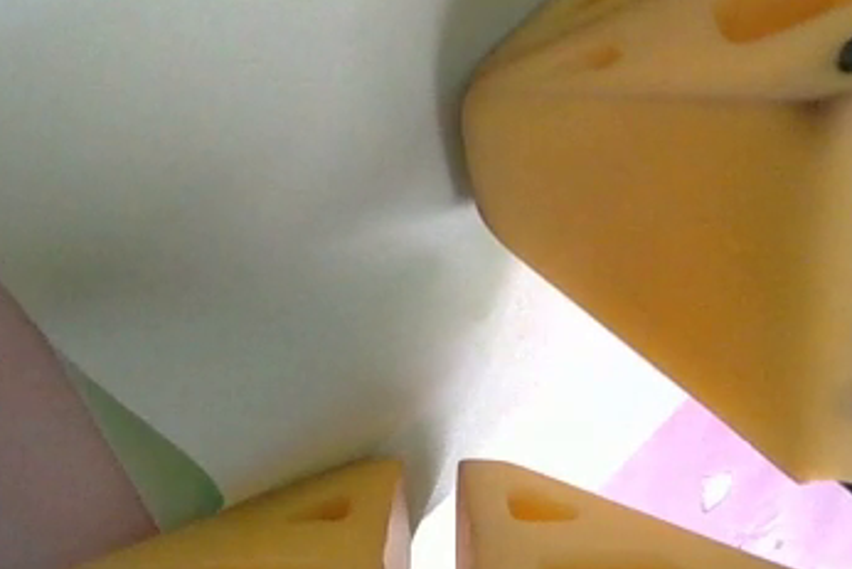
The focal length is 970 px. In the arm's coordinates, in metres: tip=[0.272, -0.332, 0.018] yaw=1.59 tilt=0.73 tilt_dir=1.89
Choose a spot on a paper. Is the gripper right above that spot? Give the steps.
Paper: pixel (185, 134)
Where the gripper would land: (411, 495)
Offset right in the image ≈ -0.022 m
Offset up in the image ≈ 0.039 m
Image right, in the arm's axes = (cos(yaw), sin(yaw)) = (cos(1.59), sin(1.59)) = (-0.019, 1.000)
Image up, in the arm's axes = (-sin(yaw), cos(yaw)) = (-1.000, -0.019)
Move = offset right · image right + offset up · image up = -0.022 · (-0.019, 1.000) + 0.039 · (-1.000, -0.019) = (-0.039, -0.023) m
Goal = tip + move = (0.272, -0.332) + (-0.039, -0.023) = (0.233, -0.355) m
Length of the move = √((-0.039)² + (-0.023)²) = 0.045 m
Lined up (within 0.02 m)? 0.045 ≥ 0.02, so no
